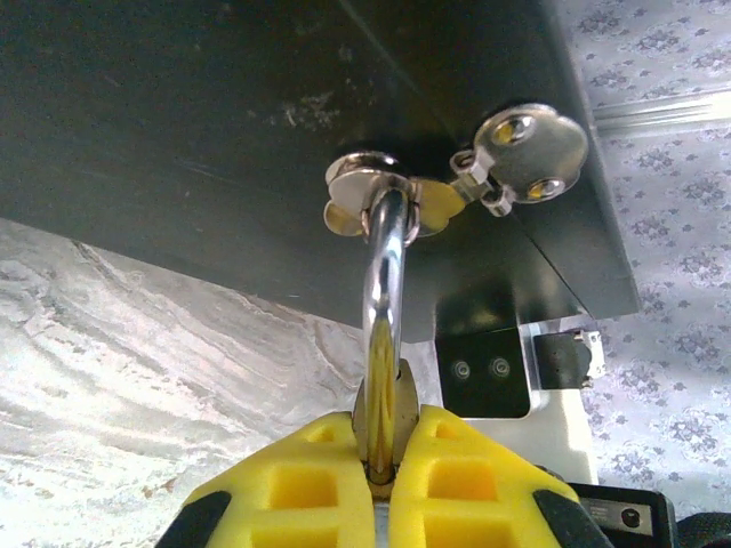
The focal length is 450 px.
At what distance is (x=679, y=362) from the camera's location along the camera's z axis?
61.0 cm

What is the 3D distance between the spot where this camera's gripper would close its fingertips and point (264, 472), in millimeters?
31

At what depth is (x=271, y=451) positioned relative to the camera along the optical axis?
2.94 inches

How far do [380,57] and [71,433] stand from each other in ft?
0.447

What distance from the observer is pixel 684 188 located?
673 mm

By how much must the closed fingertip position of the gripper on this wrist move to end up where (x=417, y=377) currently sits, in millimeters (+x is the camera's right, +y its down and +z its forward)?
(29, 32, 200)

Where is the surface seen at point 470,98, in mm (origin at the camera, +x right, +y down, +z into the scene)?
(11, -20, 52)

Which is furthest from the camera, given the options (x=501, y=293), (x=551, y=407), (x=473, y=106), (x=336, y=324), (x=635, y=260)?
(x=635, y=260)

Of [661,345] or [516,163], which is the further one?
[661,345]

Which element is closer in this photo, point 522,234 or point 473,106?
point 473,106

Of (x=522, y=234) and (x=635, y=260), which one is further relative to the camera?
(x=635, y=260)

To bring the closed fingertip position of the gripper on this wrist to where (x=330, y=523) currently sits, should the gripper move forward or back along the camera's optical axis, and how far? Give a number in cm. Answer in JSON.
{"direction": "back", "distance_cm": 3.6}

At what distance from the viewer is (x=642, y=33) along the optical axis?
23.33 inches

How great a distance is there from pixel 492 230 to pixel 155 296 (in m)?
0.111

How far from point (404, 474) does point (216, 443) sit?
0.124 m

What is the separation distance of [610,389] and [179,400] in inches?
25.61

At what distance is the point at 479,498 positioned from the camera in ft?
0.222

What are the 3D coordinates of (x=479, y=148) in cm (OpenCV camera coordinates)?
(1.4, -1.6, 5.8)

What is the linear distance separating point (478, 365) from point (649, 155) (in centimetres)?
70.2

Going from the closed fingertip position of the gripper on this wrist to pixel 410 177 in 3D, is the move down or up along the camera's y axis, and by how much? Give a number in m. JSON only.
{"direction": "up", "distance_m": 0.049}

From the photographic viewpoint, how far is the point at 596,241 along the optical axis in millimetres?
90

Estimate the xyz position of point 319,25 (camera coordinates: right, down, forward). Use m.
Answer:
(-0.005, -0.025, 0.044)

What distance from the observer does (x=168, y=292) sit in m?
0.149

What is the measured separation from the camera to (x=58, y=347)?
4.85 inches

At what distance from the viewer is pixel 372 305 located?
0.220 feet

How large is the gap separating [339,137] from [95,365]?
0.114 m

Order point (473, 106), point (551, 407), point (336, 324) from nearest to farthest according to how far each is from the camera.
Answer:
point (473, 106)
point (551, 407)
point (336, 324)
